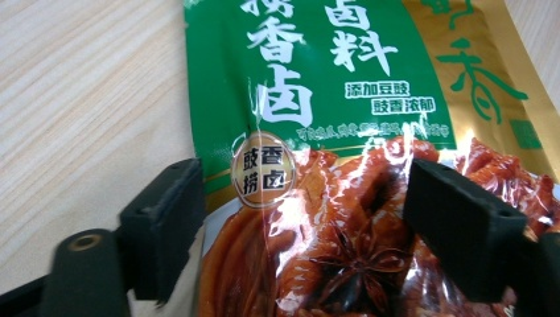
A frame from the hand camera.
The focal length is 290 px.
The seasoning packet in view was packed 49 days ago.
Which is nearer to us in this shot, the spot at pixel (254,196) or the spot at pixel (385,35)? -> The spot at pixel (254,196).
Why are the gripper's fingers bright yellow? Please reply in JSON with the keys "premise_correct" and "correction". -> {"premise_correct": false, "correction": "The gripper's fingers are black, not bright yellow."}
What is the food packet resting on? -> The packet is resting on a light wood-grain surface.
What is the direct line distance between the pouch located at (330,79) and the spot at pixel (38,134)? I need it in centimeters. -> Approx. 11.7 cm.
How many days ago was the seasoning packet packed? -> 49 days ago
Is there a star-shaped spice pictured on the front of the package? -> Yes, there is.
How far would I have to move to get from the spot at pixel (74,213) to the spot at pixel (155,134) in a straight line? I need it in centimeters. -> Approx. 4.0 cm.
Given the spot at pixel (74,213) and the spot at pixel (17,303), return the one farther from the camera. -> The spot at pixel (74,213).
